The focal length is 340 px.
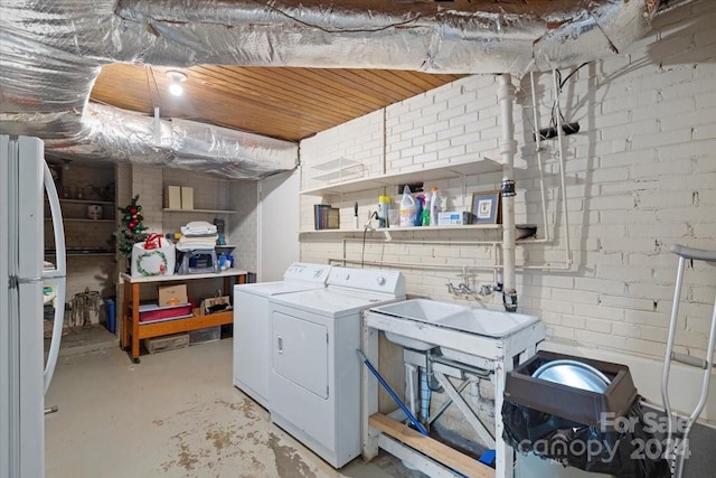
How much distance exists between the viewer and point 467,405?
6.54 ft

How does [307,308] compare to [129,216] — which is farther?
[129,216]

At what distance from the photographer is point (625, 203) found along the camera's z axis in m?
1.77

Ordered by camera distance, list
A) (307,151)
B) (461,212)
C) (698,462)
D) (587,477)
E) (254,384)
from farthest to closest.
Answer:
(307,151)
(254,384)
(461,212)
(698,462)
(587,477)

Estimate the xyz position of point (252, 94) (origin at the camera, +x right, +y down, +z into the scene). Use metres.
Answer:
(-0.85, -1.16, 2.71)

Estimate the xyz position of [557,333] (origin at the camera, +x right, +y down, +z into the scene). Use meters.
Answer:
(1.18, 0.56, 1.99)

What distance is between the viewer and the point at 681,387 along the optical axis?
1.56 metres

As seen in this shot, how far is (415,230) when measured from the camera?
2625 mm

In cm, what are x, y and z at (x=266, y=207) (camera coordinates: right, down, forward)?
(-121, -42, 446)

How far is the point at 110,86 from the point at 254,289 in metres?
1.92

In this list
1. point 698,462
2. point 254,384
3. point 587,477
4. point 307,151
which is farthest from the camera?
point 307,151

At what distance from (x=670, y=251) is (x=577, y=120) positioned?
2.80ft

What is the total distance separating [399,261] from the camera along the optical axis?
2.85 meters

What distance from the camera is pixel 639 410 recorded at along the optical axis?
4.27 feet

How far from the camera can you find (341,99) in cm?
282

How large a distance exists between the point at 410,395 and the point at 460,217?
1.29 meters

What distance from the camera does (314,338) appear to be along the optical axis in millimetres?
2162

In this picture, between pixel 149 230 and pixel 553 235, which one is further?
pixel 149 230

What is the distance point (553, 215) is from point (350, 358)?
4.97 ft

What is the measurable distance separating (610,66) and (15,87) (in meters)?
3.18

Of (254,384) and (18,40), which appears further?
(254,384)

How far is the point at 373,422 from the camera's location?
212 cm

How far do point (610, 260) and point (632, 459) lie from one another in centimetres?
100
